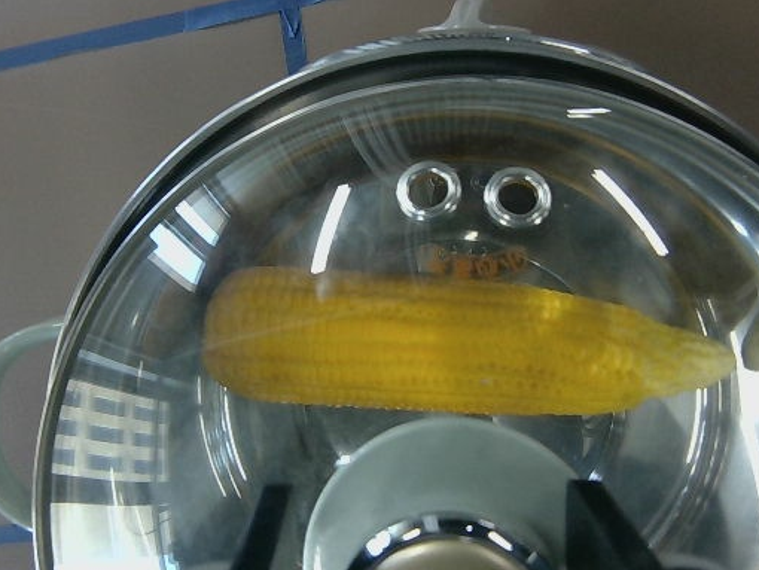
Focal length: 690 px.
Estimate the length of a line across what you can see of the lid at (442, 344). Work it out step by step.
Real size ≈ 12.1 cm
Edges: (442, 30), (442, 518)
Apparent size = 518 − 30 = 488 px
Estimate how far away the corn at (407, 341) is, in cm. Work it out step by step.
Real size ≈ 17.8 cm
Edges: (205, 330), (734, 361)
Apparent size = √((734 − 205)² + (361 − 330)²) = 530 px
Depth = focal length × real size / apparent size = 690 × 17.8 / 530 = 23.2 cm
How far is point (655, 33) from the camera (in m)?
0.297
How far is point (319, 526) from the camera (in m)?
0.153
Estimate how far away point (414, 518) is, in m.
0.143
